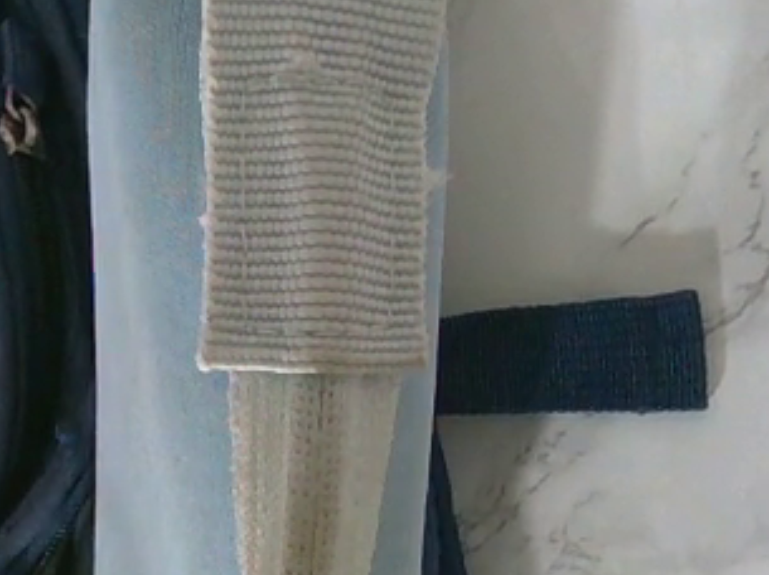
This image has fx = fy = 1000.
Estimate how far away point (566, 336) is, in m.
0.213
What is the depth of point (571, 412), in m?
0.216
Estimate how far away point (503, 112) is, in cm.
22.6
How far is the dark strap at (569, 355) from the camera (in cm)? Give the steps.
True size ≈ 2.3 cm
Opposite edges: (567, 307), (573, 413)
Size in pixels = √((573 − 567)² + (413 − 307)²) = 106 px
Depth = focal length × true size ÷ size in pixels = 1000 × 2.3 ÷ 106 = 21.7 cm
